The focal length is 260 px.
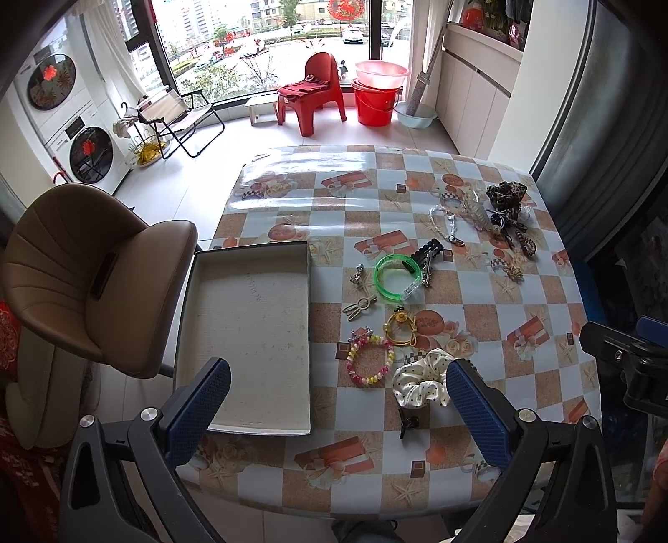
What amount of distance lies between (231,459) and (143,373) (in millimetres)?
380

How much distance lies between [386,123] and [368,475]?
1978 millimetres

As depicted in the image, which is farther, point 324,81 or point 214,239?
point 324,81

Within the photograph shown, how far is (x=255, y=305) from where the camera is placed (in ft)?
1.290

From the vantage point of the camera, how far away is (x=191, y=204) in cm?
133.1

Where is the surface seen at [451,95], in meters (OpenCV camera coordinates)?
(0.746, -1.235, 1.207)

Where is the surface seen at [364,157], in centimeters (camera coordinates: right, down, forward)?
(6.3, -29.6, 54.4)

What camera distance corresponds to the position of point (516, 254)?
42.2cm

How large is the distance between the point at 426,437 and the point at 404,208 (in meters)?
0.405

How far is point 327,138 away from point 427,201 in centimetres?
135.8

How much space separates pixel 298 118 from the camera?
145.8cm

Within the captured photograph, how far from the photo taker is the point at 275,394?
1.088 feet

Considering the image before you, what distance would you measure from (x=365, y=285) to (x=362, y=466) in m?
0.272

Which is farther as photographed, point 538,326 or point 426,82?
point 426,82

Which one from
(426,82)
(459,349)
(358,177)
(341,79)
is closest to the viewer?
(459,349)

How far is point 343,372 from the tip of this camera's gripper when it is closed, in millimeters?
233

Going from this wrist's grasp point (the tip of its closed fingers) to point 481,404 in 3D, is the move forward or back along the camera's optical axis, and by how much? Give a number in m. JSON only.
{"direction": "back", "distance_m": 0.054}

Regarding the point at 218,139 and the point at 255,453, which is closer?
the point at 255,453

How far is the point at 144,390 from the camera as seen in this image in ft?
2.753

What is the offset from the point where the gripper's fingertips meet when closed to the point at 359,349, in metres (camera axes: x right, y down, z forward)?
(0.032, 0.057, 0.231)

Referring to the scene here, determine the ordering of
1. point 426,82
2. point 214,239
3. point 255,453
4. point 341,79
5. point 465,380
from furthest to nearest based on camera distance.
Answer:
point 341,79 → point 426,82 → point 214,239 → point 255,453 → point 465,380

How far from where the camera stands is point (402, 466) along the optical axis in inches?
10.85

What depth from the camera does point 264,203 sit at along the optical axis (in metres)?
0.500

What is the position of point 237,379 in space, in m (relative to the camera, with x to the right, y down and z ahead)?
(-0.146, 0.138, 0.340)

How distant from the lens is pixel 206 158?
60.96 inches

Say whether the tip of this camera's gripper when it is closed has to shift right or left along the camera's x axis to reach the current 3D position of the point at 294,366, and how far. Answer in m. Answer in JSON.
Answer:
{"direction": "left", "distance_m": 0.059}

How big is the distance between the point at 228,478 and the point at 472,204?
643mm
